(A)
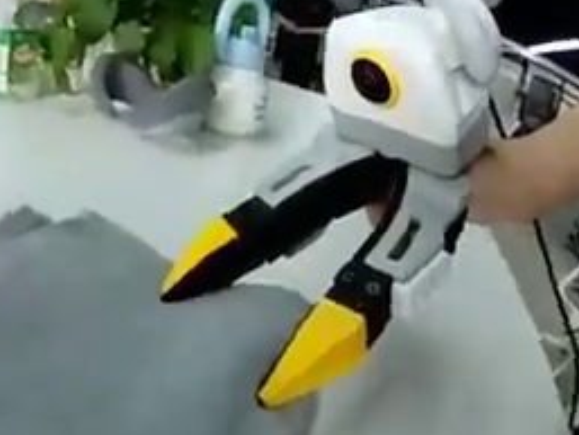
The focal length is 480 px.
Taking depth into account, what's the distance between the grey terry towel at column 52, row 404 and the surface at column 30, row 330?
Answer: 1.4 in
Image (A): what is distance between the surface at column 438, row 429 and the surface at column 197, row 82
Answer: 17.5 in
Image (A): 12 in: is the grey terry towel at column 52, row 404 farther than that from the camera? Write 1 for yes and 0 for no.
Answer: 0
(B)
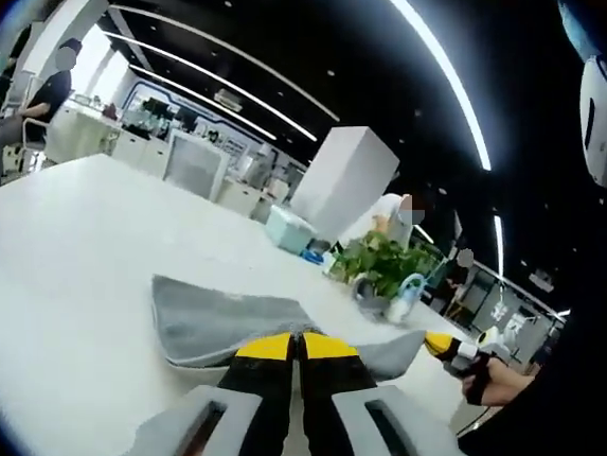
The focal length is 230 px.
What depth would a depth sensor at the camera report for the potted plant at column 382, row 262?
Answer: 31.7 in
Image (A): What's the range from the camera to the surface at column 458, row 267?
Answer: 19.2 in
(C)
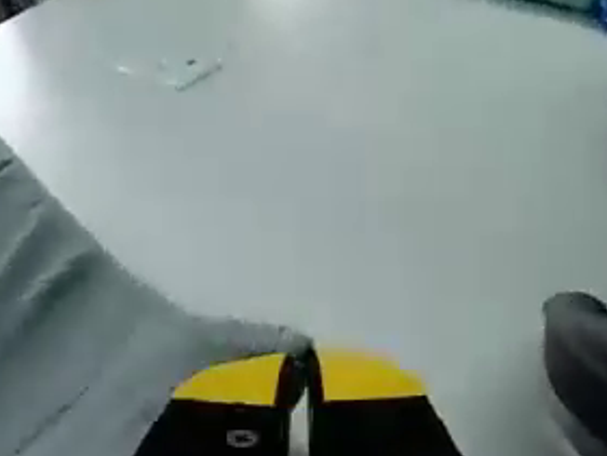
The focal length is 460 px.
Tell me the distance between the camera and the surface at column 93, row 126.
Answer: 14.2 in
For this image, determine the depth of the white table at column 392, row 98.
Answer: 12.7 in
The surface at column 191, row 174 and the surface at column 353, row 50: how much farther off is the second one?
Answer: 3.6 in
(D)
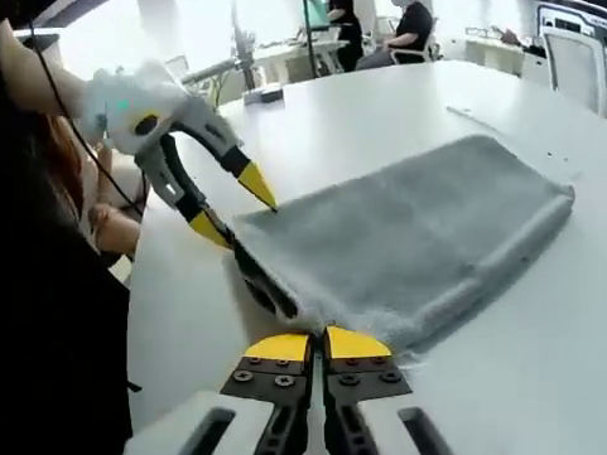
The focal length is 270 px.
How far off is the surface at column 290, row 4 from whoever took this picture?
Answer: 131.5 in
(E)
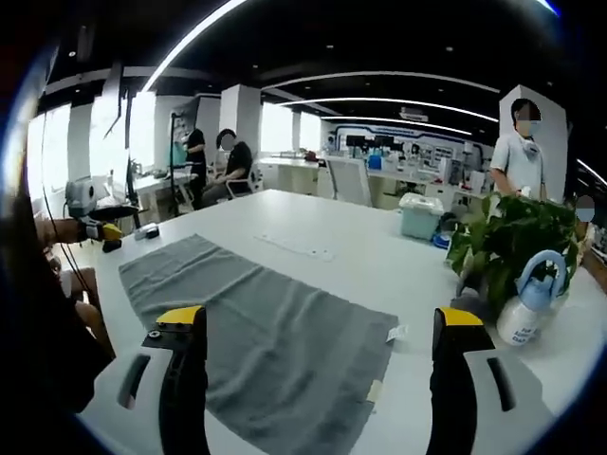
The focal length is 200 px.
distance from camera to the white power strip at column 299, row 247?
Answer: 24.5 in
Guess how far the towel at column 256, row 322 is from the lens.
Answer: 12.8 in
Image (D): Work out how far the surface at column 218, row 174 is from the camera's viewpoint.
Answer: 15.0 in
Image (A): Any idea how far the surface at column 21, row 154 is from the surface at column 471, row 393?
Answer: 17.0 in
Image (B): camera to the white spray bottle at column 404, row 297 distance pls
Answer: 29.8 in
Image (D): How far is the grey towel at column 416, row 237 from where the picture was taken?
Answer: 8.1 in
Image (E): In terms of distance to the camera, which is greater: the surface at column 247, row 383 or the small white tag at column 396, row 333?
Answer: The small white tag at column 396, row 333
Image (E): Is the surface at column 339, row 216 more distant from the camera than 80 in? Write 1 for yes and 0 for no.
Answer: 0
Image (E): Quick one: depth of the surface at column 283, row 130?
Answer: 226.7 in
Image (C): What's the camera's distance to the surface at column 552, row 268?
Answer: 7.8 in
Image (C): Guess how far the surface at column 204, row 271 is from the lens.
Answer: 9.3 in
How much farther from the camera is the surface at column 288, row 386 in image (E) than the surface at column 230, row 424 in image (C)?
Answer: 5.2 in
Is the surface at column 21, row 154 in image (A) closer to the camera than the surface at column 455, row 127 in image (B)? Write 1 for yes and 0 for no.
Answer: 1
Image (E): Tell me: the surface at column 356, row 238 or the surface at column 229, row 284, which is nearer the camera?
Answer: The surface at column 229, row 284
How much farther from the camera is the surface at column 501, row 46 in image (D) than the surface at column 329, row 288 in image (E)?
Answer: 55.8 in
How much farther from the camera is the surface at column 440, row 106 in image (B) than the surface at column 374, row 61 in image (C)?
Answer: 69.8 in
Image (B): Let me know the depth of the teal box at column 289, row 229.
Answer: 37.3 in
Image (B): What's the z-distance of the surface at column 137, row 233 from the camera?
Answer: 15.4 in
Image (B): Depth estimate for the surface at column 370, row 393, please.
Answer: 2.2 in
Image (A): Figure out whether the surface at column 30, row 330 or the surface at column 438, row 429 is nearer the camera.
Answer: The surface at column 30, row 330
